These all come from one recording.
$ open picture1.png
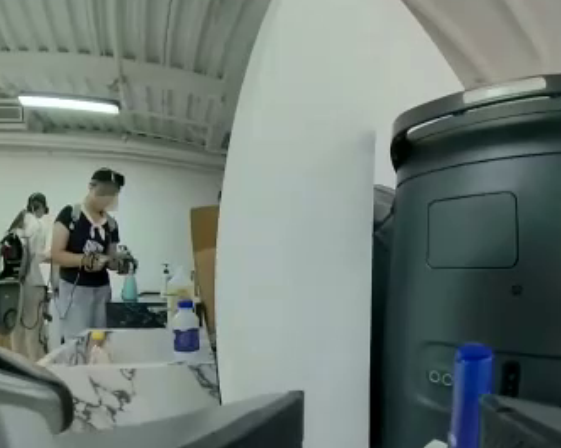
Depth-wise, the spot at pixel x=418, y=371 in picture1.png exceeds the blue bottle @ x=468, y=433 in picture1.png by 0.260 meters.
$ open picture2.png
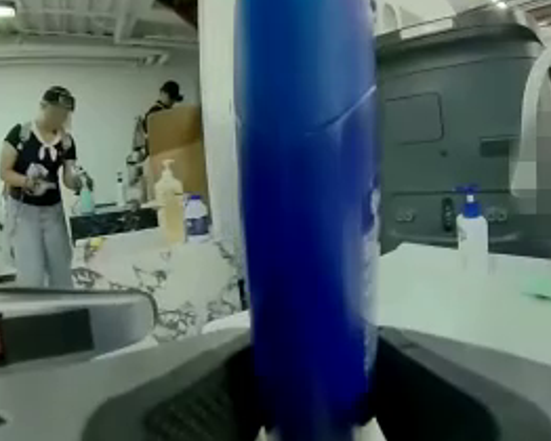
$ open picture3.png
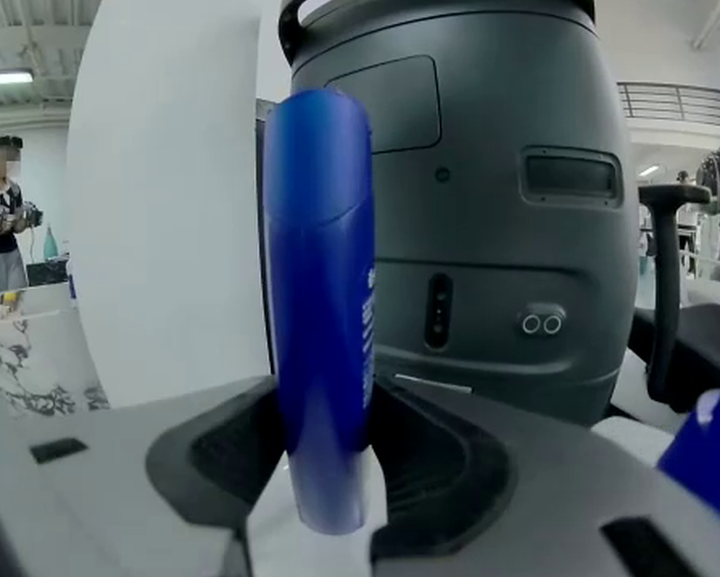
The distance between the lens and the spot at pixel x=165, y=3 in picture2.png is 2.704 meters.
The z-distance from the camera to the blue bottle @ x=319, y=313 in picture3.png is 0.063 meters.
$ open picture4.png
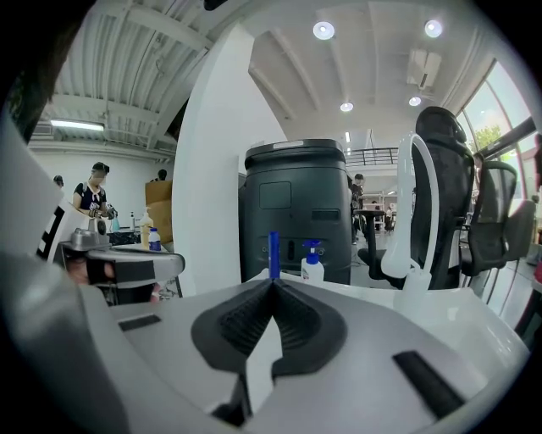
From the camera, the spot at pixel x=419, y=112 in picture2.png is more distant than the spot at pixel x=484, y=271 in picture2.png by 0.252 meters.
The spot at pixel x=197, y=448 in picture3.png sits 0.045 meters from the camera.
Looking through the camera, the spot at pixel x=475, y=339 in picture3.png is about 0.277 meters away.
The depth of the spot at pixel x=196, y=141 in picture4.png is 0.400 meters.
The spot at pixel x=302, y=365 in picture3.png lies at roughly 0.067 meters from the camera.
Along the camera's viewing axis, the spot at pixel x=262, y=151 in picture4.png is 0.540 meters out.
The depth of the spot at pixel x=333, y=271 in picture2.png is 0.069 meters.
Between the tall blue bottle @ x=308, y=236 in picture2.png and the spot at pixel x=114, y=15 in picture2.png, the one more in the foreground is the tall blue bottle @ x=308, y=236 in picture2.png.
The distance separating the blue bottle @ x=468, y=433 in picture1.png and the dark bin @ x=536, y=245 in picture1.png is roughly 0.304 meters.
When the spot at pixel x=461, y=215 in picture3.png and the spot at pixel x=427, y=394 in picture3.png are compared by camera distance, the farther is the spot at pixel x=461, y=215 in picture3.png.
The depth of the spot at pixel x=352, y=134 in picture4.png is 4.616 meters.
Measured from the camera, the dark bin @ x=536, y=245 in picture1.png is 0.236 meters away.
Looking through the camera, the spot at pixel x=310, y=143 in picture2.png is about 0.061 meters away.
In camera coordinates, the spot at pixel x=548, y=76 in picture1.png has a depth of 0.214 meters.
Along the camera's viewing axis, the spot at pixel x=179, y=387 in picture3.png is 0.272 meters out.
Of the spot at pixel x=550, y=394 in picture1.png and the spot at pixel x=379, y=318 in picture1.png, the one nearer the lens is the spot at pixel x=550, y=394 in picture1.png.
